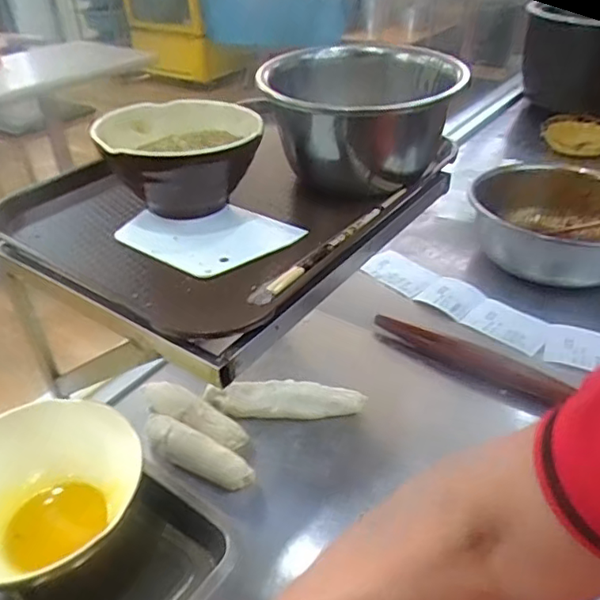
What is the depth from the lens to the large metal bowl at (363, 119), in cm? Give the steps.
Edge pixels: (254, 78), (470, 78)
True size across the view ≈ 21.2 cm
Size in pixels = 470 - 254 = 216 px
Focal length ≈ 560 px
Depth = focal length · true size / size in pixels = 560 · 21.2 / 216 = 55.0 cm
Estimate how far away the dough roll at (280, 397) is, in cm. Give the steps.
Edge pixels: (213, 398), (366, 401)
True size across the view ≈ 17.8 cm
Size in pixels = √((366 - 213)² + (401 - 398)²) = 153 px
Depth = focal length · true size / size in pixels = 560 · 17.8 / 153 = 65.2 cm
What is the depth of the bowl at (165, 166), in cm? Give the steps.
Edge pixels: (89, 132), (264, 132)
True size across the view ≈ 16.0 cm
Size in pixels = 264 - 89 = 175 px
Depth = focal length · true size / size in pixels = 560 · 16.0 / 175 = 51.2 cm
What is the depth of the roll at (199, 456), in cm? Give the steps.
Edge pixels: (145, 427), (253, 481)
True size across the view ≈ 12.8 cm
Size in pixels = √((253 - 145)² + (481 - 427)²) = 121 px
Depth = focal length · true size / size in pixels = 560 · 12.8 / 121 = 59.2 cm
